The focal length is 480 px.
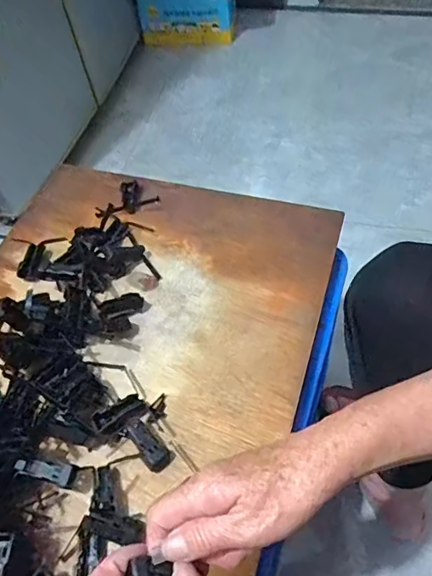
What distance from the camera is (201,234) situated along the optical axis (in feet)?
1.916

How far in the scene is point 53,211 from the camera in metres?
0.625

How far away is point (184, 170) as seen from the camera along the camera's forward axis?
1.153 m

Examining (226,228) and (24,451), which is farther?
(226,228)

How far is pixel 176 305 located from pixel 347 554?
41.8cm

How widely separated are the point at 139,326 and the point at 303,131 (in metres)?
0.840

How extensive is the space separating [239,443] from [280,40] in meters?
1.337

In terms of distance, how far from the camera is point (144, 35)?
139.8 centimetres

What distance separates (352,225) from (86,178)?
0.561 metres

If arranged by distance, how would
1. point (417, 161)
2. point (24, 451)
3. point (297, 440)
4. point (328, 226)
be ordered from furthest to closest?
1. point (417, 161)
2. point (328, 226)
3. point (24, 451)
4. point (297, 440)

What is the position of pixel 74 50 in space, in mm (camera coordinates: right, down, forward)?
(-309, -519, 1070)

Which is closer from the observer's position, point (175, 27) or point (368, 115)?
point (368, 115)

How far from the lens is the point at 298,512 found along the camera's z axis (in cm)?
27.3

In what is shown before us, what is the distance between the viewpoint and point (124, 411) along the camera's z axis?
447 millimetres

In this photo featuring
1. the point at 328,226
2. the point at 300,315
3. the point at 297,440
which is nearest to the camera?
the point at 297,440

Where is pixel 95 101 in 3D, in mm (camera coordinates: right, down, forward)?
(-290, -449, 1176)

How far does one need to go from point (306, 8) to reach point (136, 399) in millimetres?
1491

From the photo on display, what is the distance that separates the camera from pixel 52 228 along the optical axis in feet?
1.995

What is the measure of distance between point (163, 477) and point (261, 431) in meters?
0.096

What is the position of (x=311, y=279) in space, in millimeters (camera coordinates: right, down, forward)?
(106, -9, 534)

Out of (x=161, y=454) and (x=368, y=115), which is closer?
(x=161, y=454)

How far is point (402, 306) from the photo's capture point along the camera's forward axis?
38.6 cm

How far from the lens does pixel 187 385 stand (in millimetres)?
473
